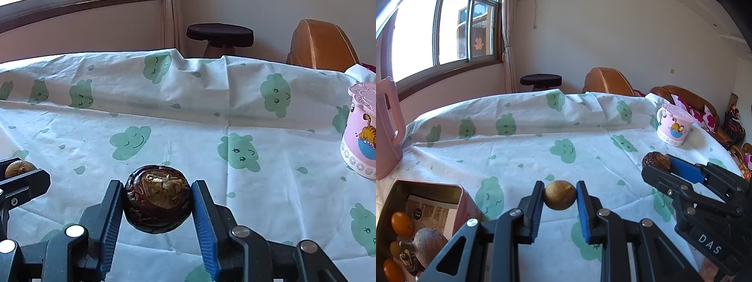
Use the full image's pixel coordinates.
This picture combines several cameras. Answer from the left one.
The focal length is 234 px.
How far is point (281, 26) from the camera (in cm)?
187.1
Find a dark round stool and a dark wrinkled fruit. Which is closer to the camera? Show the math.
Dark round stool: at (219, 34), depth ~ 173.9 cm
Dark wrinkled fruit: at (157, 198), depth ~ 10.5 cm
Depths: 10.5 < 173.9
Answer: dark wrinkled fruit
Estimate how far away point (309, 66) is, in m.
0.952
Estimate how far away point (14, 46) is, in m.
1.091
